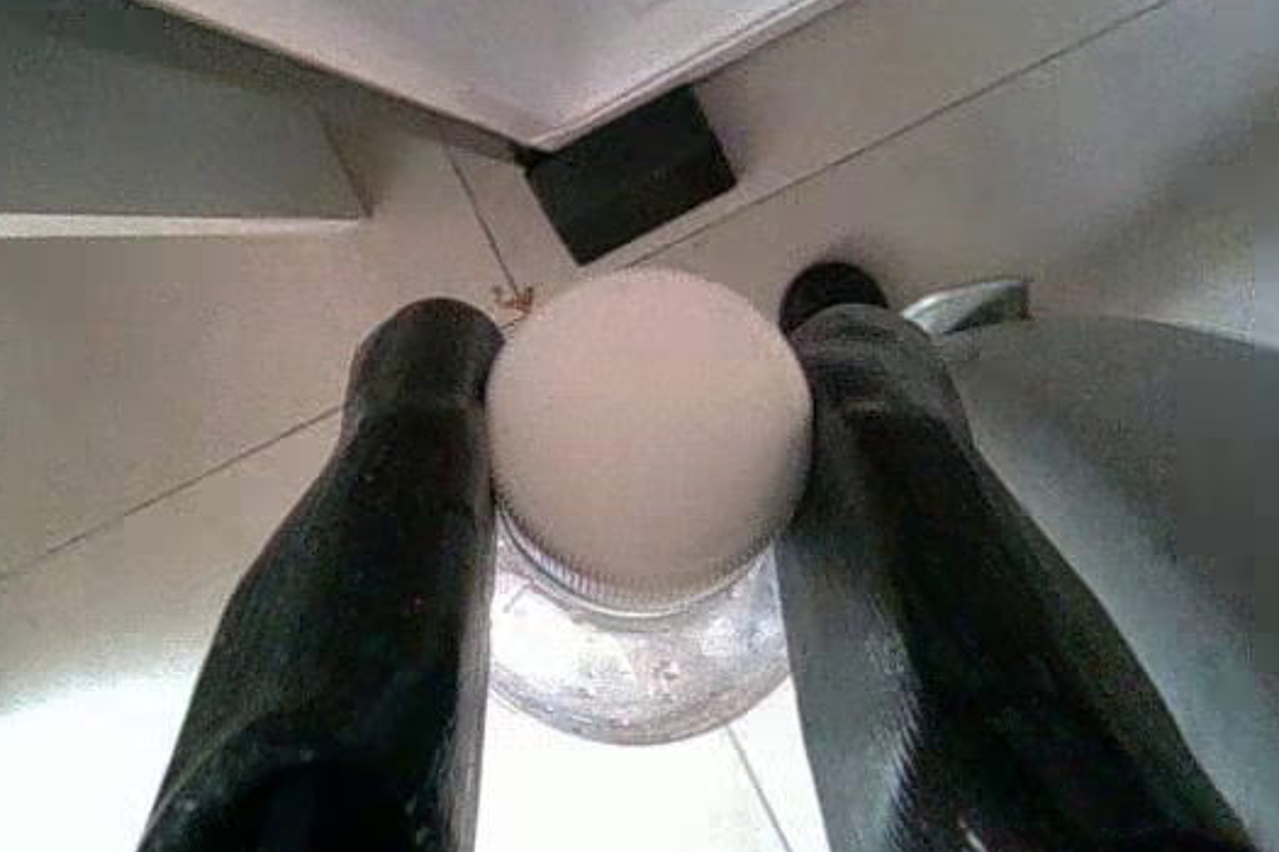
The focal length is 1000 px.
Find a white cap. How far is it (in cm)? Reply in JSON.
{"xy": [646, 400], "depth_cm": 8.3}
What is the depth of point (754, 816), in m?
0.672
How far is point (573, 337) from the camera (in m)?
0.086
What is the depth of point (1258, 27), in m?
0.582
